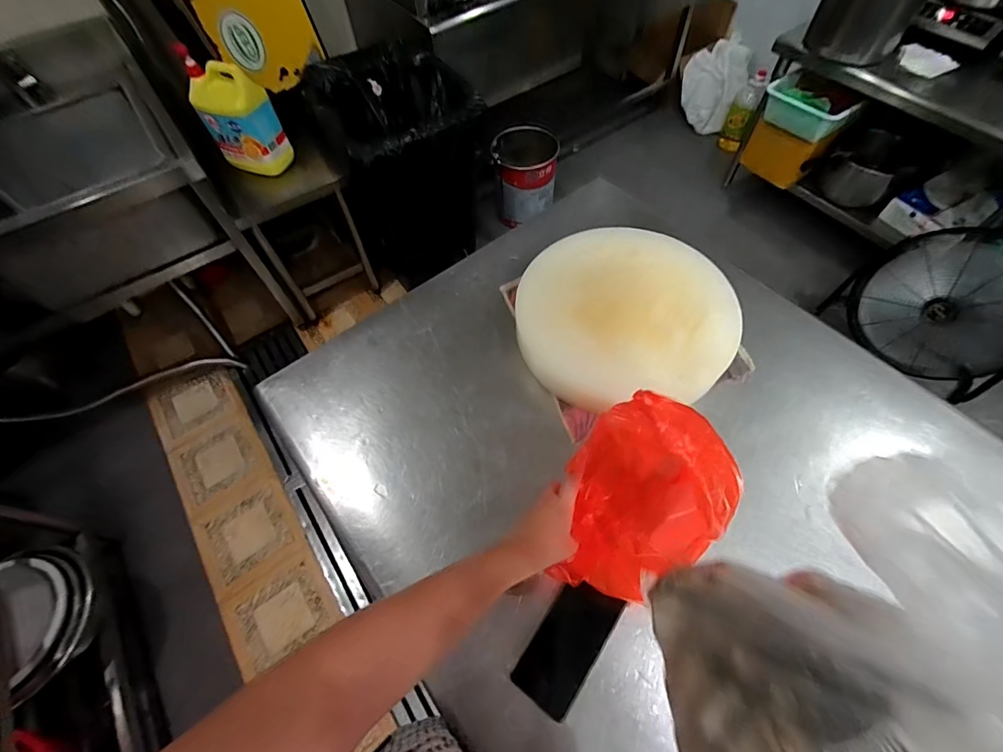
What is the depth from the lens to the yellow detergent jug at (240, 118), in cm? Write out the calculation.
Edges: (178, 42), (260, 175)
Actual size across the view ≈ 45.6 cm
Apparent size = √((260 − 178)² + (175 − 42)²) = 156 px
Focal length ≈ 430 px
Distance = focal length × actual size ÷ apparent size = 430 × 45.6 ÷ 156 = 125.7 cm
